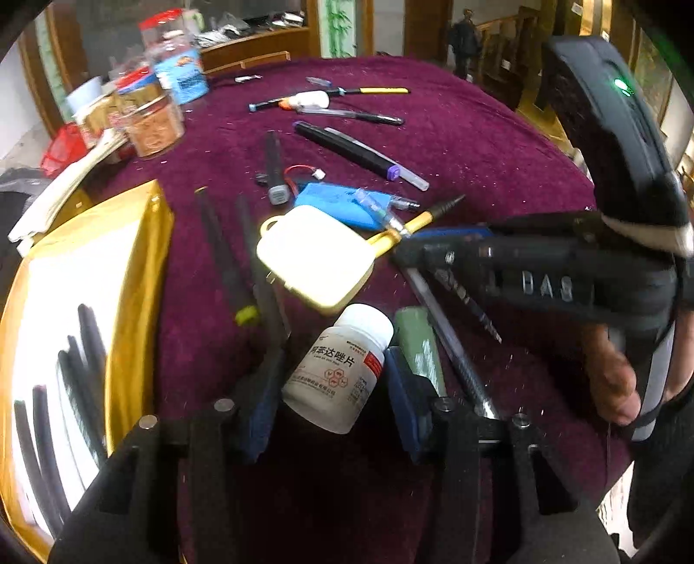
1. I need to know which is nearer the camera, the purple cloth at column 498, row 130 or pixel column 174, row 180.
Pixel column 174, row 180.
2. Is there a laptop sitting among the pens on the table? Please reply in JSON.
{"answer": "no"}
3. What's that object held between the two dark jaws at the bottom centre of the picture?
A white pill bottle
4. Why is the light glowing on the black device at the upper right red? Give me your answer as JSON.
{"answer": "The light isn't red; it is glowing green."}
